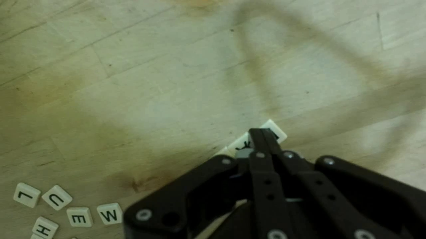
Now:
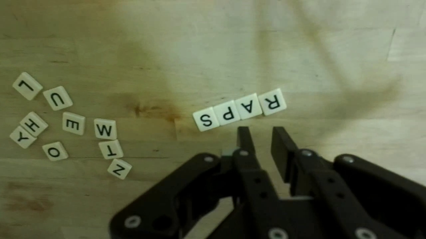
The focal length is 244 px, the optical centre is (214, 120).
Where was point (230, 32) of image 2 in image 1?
[195, 80]
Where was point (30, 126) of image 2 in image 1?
[42, 231]
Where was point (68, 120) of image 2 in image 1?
[73, 216]
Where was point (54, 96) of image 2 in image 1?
[52, 197]
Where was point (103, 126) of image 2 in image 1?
[107, 212]
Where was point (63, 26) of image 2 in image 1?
[37, 129]
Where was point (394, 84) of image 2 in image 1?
[404, 71]
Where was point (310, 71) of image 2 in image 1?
[298, 90]
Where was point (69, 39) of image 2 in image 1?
[46, 140]
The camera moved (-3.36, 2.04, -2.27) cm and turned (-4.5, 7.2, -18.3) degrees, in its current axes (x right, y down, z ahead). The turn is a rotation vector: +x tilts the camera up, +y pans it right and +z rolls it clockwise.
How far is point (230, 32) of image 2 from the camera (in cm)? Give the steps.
In image 1: (195, 80)
Lens distortion: small
With the camera's turn undone = (195, 80) rotated by (4.5, -7.2, 18.3) degrees = (181, 51)
Parallax in x = 181 - 230 = -49 px
Pixels from centre = 181 - 214 = -33 px
Depth = (focal length × move right - pixels from centre × move ahead) / parallax = (244 × (-3.36) - (-33) × (-2.27)) / (-49) = (-819.84 - 74.91) / (-49) = -894.75 / (-49) = 18.3 cm
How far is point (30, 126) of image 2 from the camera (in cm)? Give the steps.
In image 1: (42, 231)
Lens distortion: small
With the camera's turn undone = (42, 231) rotated by (4.5, -7.2, 18.3) degrees = (-30, 151)
Parallax in x = -30 - 30 = -60 px
Pixels from centre = -30 - 214 = -244 px
Depth = (focal length × move right - pixels from centre × move ahead) / parallax = (244 × (-3.36) - (-244) × (-2.27)) / (-60) = (-819.84 - 553.88) / (-60) = -1373.72 / (-60) = 22.9 cm
